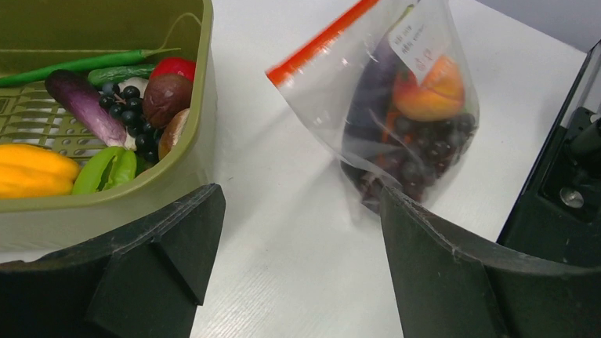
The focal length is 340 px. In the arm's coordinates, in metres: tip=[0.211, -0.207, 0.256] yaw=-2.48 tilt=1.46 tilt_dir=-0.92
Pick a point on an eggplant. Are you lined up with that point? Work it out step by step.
Eggplant: at (70, 89)
Spot straight below the gripper: (290, 297)
Offset right in the image ≈ -0.272 m
Offset up in the image ≈ 0.212 m
Image right, in the arm's axes = (cos(yaw), sin(yaw)) = (cos(-2.48), sin(-2.48)) = (-0.789, -0.614)
Image up, in the arm's axes = (-sin(yaw), cos(yaw)) = (0.614, -0.789)
Move = offset right × image right + offset up × image up = -0.272 × (-0.789, -0.614) + 0.212 × (0.614, -0.789) = (0.345, 0.000) m
Target = tip + move = (0.211, -0.207) + (0.345, 0.000) = (0.556, -0.207) m
Distance to move = √(0.345² + 0.000²) = 0.345 m
Lined up (within 0.02 m)? 0.345 ≥ 0.02, so no
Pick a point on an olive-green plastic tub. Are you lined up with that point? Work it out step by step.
Olive-green plastic tub: at (58, 14)
Spot straight below the gripper: (290, 297)
Offset right in the image ≈ -0.290 m
Offset up in the image ≈ 0.285 m
Image right, in the arm's axes = (cos(yaw), sin(yaw)) = (cos(-2.48), sin(-2.48)) = (-0.789, -0.614)
Image up, in the arm's axes = (-sin(yaw), cos(yaw)) = (0.614, -0.789)
Move = offset right × image right + offset up × image up = -0.290 × (-0.789, -0.614) + 0.285 × (0.614, -0.789) = (0.404, -0.047) m
Target = tip + move = (0.211, -0.207) + (0.404, -0.047) = (0.615, -0.254) m
Distance to move = √(0.404² + (-0.047)²) = 0.407 m
Lined up (within 0.02 m)? 0.407 ≥ 0.02, so no
